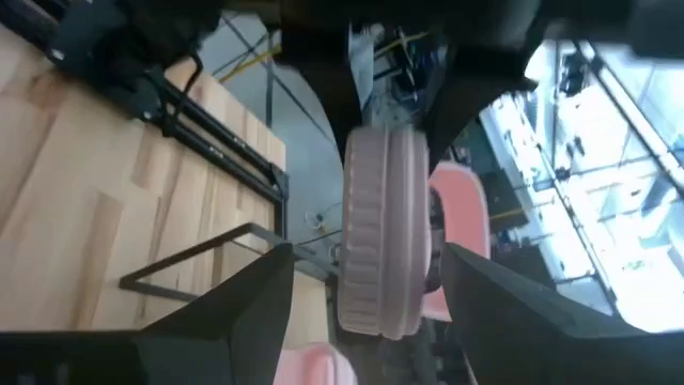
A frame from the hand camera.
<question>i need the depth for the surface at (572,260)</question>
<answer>3441 millimetres</answer>
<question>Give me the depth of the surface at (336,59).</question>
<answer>116 millimetres</answer>
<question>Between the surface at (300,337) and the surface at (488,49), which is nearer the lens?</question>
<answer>the surface at (488,49)</answer>
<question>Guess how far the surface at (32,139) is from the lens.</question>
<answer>334 millimetres</answer>
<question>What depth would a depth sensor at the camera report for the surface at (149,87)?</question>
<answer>444 millimetres</answer>
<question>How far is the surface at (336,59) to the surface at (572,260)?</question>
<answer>4121 millimetres</answer>
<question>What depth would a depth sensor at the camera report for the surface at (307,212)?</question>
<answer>2638 millimetres</answer>
